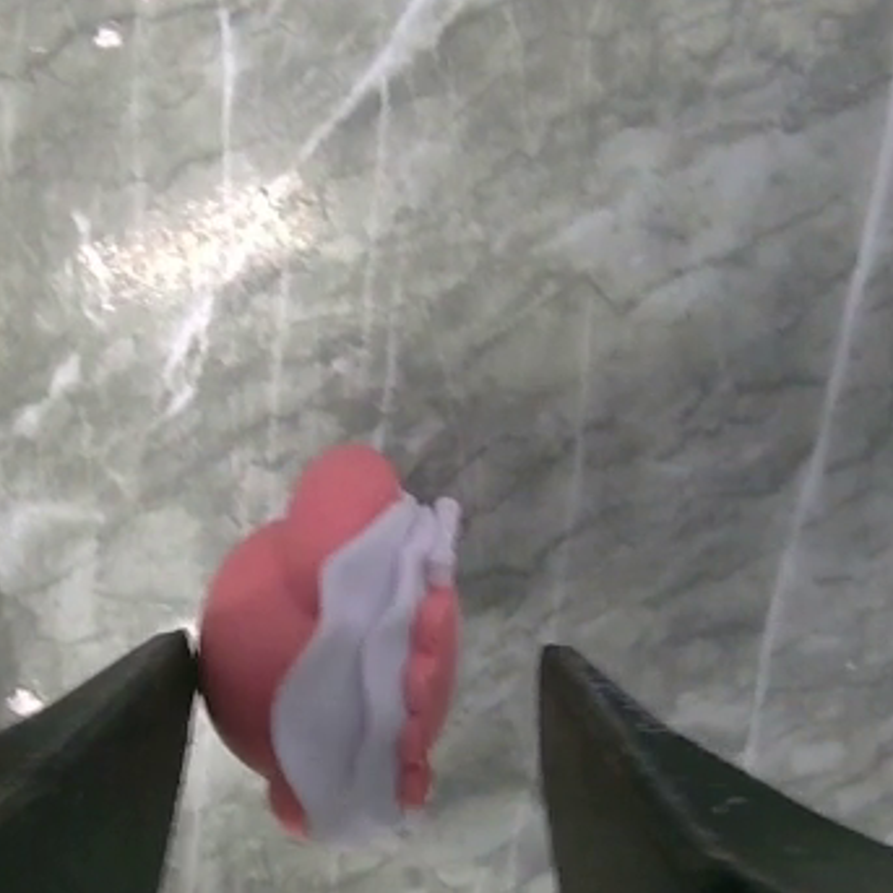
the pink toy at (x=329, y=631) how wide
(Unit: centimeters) About 3.5 centimeters
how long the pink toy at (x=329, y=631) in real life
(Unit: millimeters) About 53 millimeters
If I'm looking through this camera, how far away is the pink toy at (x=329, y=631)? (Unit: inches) About 5.0 inches
